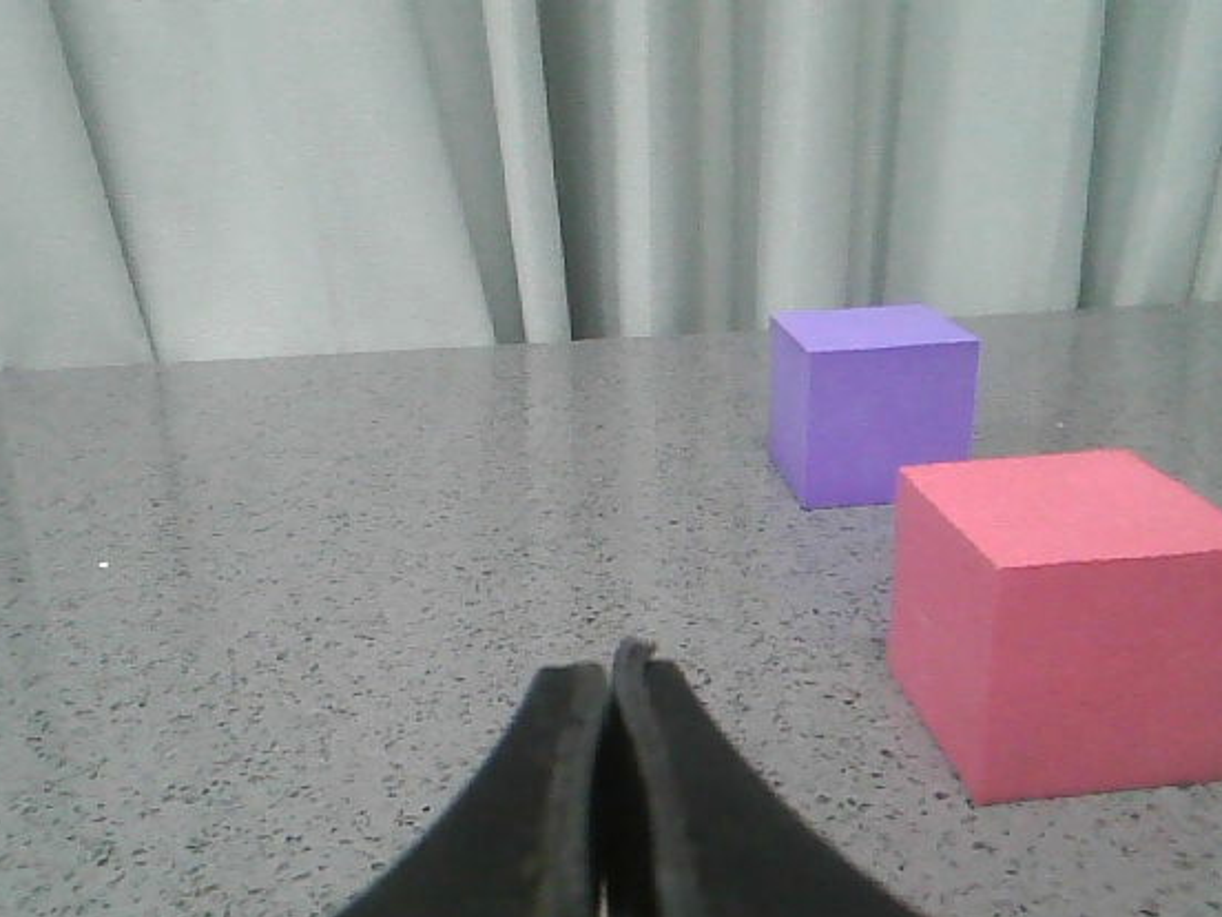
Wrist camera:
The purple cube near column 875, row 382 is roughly 76 millimetres across.
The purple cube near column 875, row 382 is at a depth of 380 millimetres.
